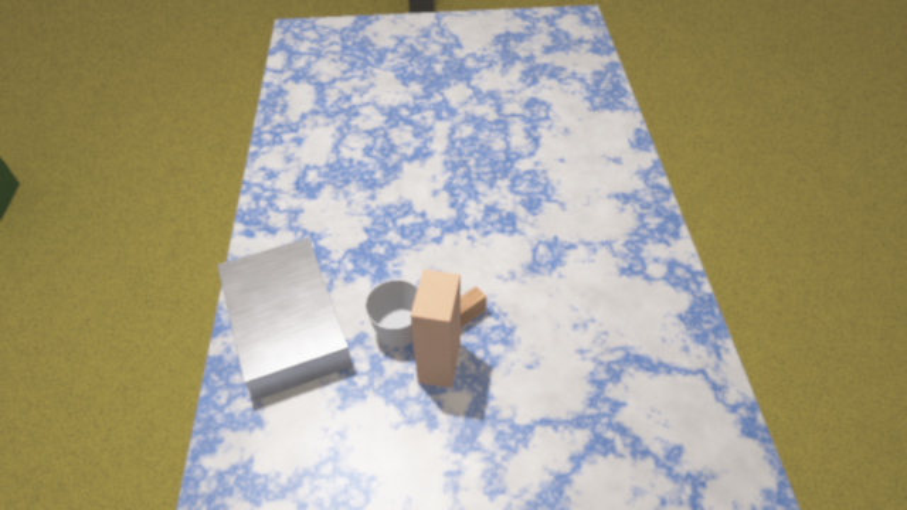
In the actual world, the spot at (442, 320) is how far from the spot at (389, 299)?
24 cm

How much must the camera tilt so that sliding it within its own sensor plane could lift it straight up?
50 deg

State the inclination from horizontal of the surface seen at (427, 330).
90 deg

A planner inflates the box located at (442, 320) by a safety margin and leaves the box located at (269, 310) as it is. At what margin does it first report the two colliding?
11 cm

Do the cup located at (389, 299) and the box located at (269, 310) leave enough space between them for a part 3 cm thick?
yes

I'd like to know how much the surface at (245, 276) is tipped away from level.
0 deg

